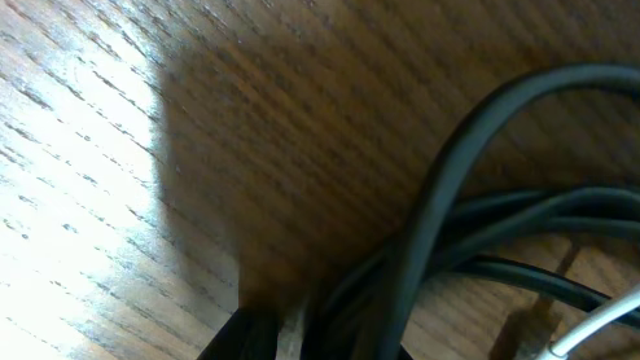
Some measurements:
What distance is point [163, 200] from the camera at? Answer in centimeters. 7.9 cm
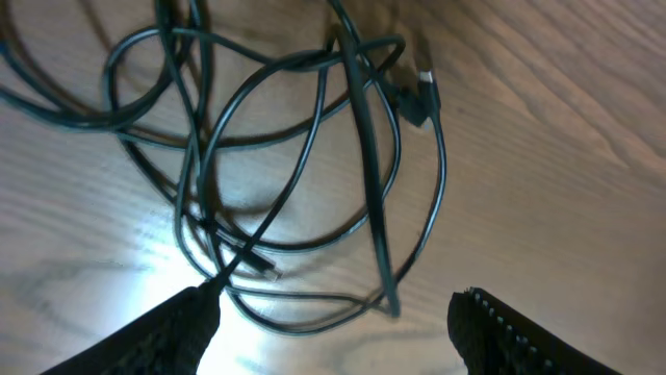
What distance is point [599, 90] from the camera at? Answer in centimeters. 24.0 cm
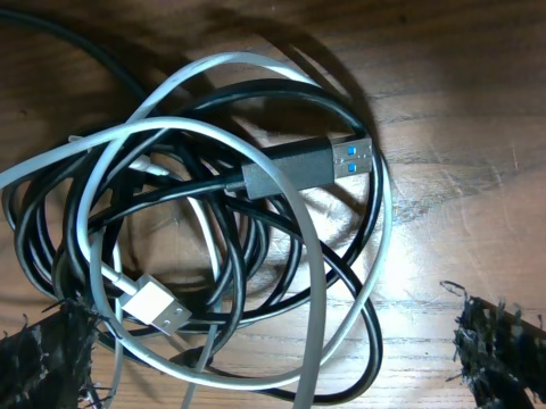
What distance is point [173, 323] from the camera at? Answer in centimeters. 13.8 cm
